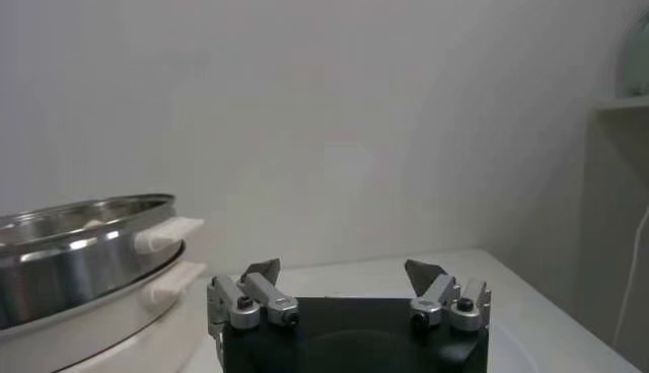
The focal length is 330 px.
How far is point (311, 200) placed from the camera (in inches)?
28.32

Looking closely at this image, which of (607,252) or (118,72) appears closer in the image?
(118,72)

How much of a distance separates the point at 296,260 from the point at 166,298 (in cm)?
38.0

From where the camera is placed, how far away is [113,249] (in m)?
0.342

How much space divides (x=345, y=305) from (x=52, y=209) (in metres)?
0.571

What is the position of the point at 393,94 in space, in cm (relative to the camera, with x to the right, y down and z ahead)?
(13.5, -19.1, 68.0)

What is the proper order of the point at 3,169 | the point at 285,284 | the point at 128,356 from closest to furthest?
the point at 128,356 < the point at 285,284 < the point at 3,169

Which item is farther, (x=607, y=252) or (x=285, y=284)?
(x=607, y=252)

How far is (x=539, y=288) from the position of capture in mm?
763

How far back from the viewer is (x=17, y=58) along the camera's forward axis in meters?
0.679

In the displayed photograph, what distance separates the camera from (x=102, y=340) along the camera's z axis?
337 millimetres

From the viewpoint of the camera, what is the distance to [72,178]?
72.1 cm

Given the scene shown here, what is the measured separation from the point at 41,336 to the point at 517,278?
0.659m

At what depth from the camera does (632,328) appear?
773 millimetres

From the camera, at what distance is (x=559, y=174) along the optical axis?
71.2 cm

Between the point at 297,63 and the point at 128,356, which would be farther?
the point at 297,63

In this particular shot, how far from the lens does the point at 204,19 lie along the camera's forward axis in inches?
26.01

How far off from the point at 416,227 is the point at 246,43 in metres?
0.525

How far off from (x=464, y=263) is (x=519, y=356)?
0.987 ft

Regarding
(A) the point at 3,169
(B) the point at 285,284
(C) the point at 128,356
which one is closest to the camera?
(C) the point at 128,356

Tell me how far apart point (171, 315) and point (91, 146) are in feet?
1.630

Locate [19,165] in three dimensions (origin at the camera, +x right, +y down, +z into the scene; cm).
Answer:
(-67.3, -4.9, 71.8)

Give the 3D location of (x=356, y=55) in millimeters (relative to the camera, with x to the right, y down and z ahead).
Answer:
(57, -267, 667)
